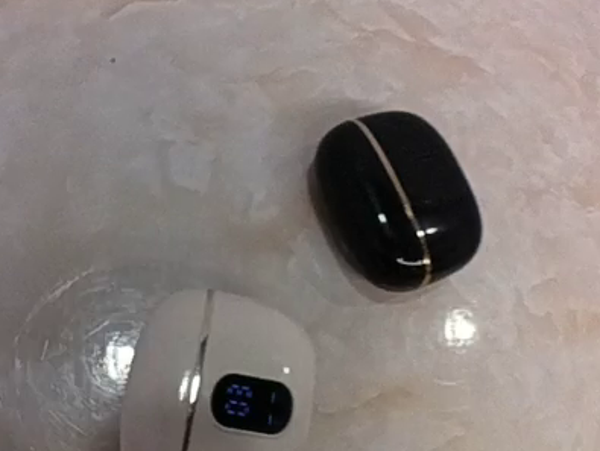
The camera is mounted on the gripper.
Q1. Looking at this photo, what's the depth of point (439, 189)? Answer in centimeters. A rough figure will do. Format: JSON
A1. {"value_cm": 15}

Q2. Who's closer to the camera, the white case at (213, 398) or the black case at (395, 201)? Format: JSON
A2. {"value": "white case"}

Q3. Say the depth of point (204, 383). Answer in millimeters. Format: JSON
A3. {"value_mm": 114}

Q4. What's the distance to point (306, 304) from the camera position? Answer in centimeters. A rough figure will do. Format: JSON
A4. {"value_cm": 15}

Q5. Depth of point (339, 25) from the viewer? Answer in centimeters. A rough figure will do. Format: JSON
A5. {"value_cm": 20}

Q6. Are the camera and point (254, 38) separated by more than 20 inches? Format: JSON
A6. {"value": false}

